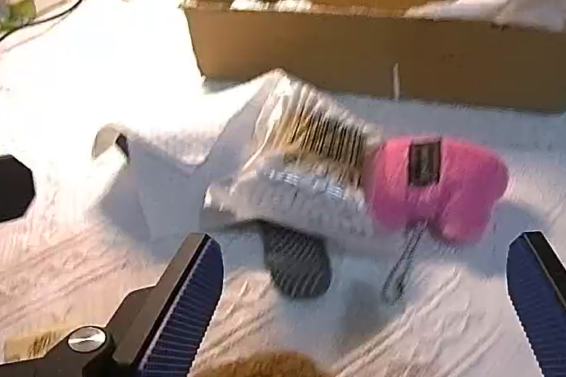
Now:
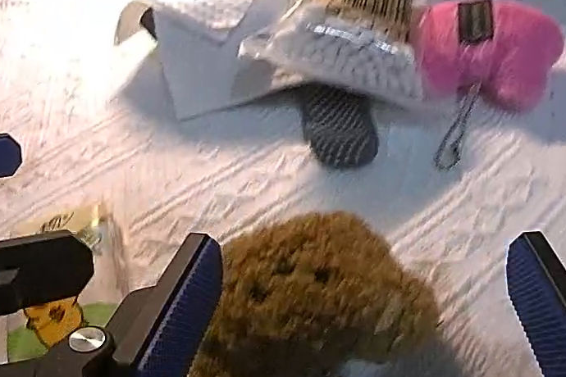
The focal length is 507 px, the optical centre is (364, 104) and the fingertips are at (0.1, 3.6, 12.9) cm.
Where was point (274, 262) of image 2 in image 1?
out of view
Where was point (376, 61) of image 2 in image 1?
[330, 205]
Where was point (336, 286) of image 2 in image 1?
out of view
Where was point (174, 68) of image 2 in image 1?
[147, 194]
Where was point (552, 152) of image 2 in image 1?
[490, 285]
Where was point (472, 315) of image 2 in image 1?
out of view
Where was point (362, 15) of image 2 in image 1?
[318, 161]
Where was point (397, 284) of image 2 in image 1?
out of view
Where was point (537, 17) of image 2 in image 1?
[483, 157]
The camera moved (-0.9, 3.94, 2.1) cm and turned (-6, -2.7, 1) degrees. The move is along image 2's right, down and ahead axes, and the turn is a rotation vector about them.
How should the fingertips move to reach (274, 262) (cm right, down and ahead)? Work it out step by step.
Match in image 1: out of view, so can't triangulate
Depth by eye ~ 14.3 cm
Right of the camera ~ -2.6 cm
Down from the camera ~ 4.6 cm
From the fingertips = (right, down, depth) - fingertips = (-2.6, 4.6, 14.3) - (0.1, 3.6, 12.9) = (-2.7, 1.0, 1.4) cm
Would closing now pinch that exact spot? maybe
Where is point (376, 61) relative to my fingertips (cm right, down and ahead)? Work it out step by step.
Match in image 1: (330, 205)
Lens distortion: small
Without the rotation = (330, 205) rotated by (6, 2.7, -1) degrees = (356, 151)
Parallax in y = 151 - 61 = 90 px
Pixels from centre = 151 - 104 = 47 px
Depth = (focal length * move down - pixels from centre * move ahead) / parallax = (507 * 3.94 - 47 * 2.1) / 90 = (1997.58 - 98.7) / 90 = 1898.88 / 90 = 21.1 cm
Right of the camera = (x - centre x) * depth / focal length = (376 - 364) * 21.1 / 507 = 0.5 cm
Down from the camera = (y - centre y) * depth / focal length = (61 - 104) * 21.1 / 507 = -1.8 cm
From the fingertips = (right, down, depth) - fingertips = (0.5, -1.8, 21.1) - (0.1, 3.6, 12.9) = (0.4, -5.4, 8.2) cm
Would closing now pinch that exact spot? no
